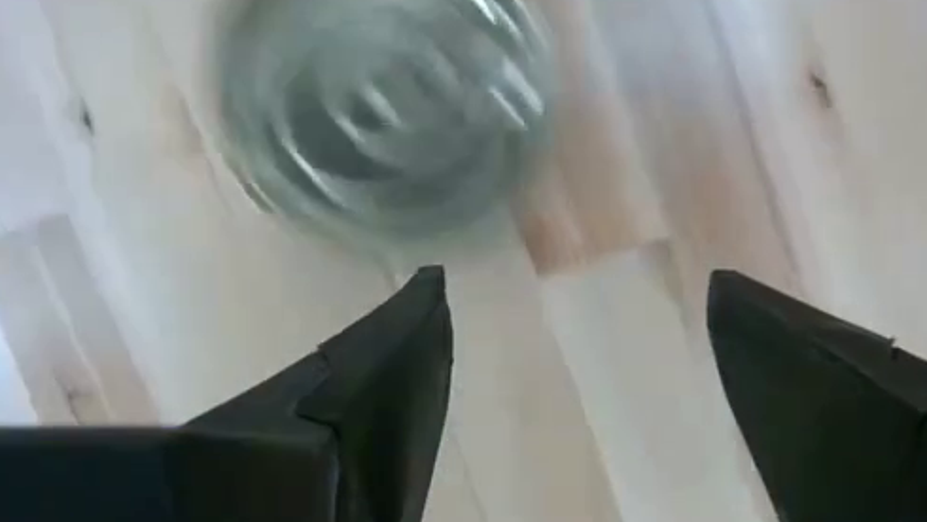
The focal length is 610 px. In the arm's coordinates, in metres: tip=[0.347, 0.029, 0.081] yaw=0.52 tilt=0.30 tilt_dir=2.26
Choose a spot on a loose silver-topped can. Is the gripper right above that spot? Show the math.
Loose silver-topped can: pixel (388, 78)
Going straight down, the gripper lands at: (582, 239)
Offset right in the picture ~ -0.061 m
Offset up in the picture ~ 0.051 m
Picture right, in the arm's axes = (cos(yaw), sin(yaw)) = (cos(0.52), sin(0.52)) = (0.868, 0.497)
Picture up, in the arm's axes = (-sin(yaw), cos(yaw)) = (-0.497, 0.868)
Move = offset right * picture right + offset up * picture up = -0.061 * (0.868, 0.497) + 0.051 * (-0.497, 0.868) = (-0.078, 0.014) m
New position = tip + move = (0.347, 0.029) + (-0.078, 0.014) = (0.269, 0.043) m
Distance to move = sqrt((-0.078)**2 + 0.014**2) = 0.079 m
Lined up (within 0.02 m)? 0.079 >= 0.02, so no
